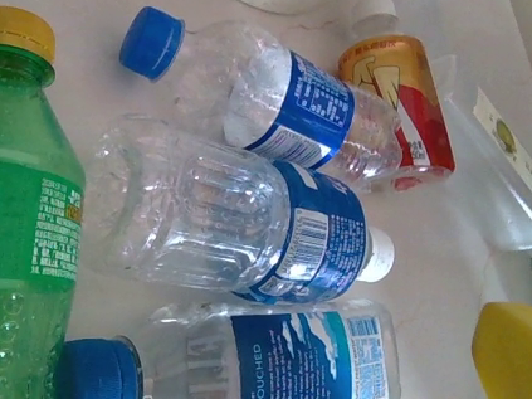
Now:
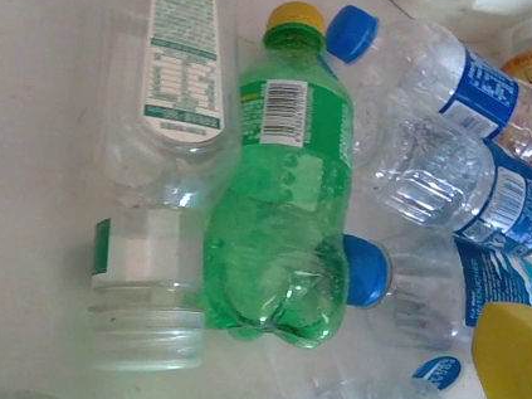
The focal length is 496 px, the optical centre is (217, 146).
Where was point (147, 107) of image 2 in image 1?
out of view
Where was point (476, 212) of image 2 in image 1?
[270, 266]
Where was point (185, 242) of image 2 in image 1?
out of view
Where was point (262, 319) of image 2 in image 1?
out of view
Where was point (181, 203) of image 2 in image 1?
out of view
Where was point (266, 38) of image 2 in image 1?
out of view
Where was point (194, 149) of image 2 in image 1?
out of view
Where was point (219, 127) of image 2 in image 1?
out of view
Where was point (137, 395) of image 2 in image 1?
out of view
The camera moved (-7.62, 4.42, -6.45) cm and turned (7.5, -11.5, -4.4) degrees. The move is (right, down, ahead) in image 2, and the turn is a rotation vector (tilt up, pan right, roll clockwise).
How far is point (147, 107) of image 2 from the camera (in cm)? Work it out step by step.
Match in image 1: out of view, so can't triangulate
Estimated depth ≈ 16.8 cm
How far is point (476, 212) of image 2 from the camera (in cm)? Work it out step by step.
Match in image 1: (270, 266)
Lens distortion: small
Without the rotation = (270, 266) rotated by (-7.5, 11.5, 4.4) degrees = (366, 352)
Parallax in y = 352 - 212 = 140 px
Pixels from centre = 352 - 146 = 206 px
Depth = (focal length × move down - pixels from centre × move ahead) / parallax = (496 × 4.42 - 206 × (-6.45)) / 140 = (2192.32 - (-1328.7)) / 140 = 3521.02 / 140 = 25.2 cm
